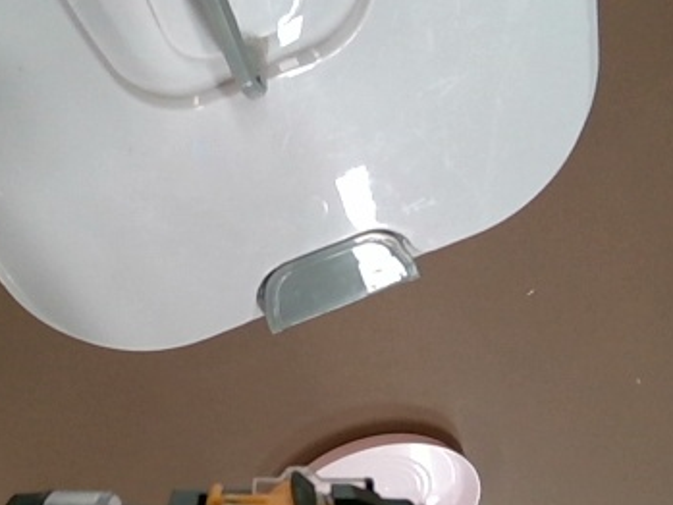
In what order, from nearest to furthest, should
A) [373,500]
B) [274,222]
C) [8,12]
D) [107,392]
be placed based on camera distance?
[373,500], [8,12], [274,222], [107,392]

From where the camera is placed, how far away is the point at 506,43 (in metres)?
0.27

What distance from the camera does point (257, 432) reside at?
0.57 meters

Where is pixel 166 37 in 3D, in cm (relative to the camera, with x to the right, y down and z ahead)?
(-5.4, -6.8, 23.4)

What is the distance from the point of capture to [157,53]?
0.774ft

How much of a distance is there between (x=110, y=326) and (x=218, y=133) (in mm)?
91

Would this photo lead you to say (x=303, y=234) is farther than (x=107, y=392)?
No

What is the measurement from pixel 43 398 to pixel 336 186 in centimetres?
32.2

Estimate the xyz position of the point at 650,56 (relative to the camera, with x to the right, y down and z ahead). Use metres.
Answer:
(0.187, -0.117, 0.472)

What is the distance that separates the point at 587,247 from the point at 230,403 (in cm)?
28.0

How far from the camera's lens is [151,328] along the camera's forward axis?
29.3 centimetres

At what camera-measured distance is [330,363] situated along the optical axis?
549 millimetres

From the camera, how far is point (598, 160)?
50.7 centimetres

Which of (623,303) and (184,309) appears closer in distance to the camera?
(184,309)

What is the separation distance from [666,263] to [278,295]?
1.284 ft

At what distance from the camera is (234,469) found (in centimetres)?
58.9

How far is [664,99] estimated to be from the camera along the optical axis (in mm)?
493

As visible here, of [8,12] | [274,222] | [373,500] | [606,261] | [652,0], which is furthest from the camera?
[606,261]

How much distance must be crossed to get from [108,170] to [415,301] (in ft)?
1.05

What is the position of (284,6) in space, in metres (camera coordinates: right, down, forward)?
(-0.017, -0.078, 0.238)

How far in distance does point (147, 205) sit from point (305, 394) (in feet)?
1.07

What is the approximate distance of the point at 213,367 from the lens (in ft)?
1.71

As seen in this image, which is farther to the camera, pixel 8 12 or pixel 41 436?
pixel 41 436
